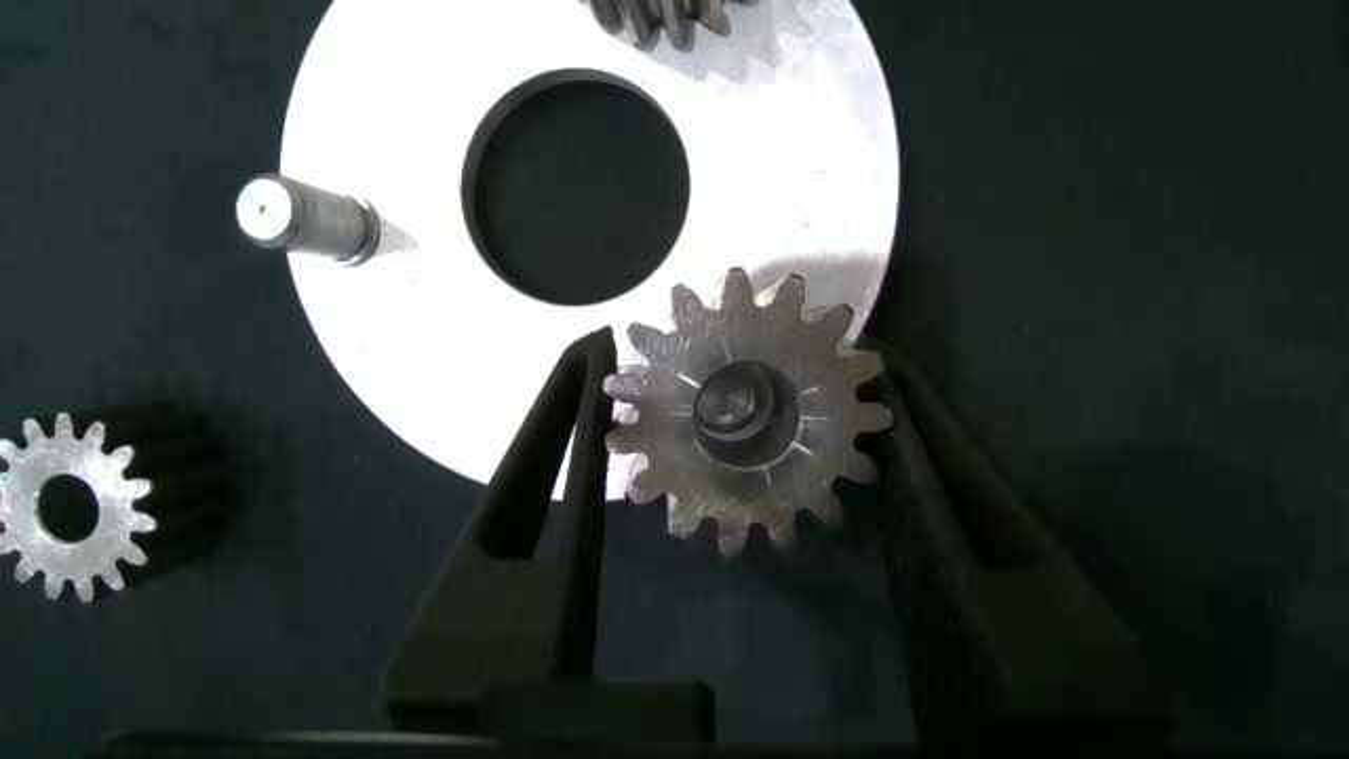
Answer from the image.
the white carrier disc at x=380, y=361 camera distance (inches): 6.1
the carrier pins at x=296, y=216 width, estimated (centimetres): 1.3
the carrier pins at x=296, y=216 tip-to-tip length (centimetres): 2.8
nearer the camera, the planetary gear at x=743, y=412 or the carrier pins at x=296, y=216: planetary gear
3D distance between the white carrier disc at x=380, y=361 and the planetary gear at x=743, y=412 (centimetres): 9.5
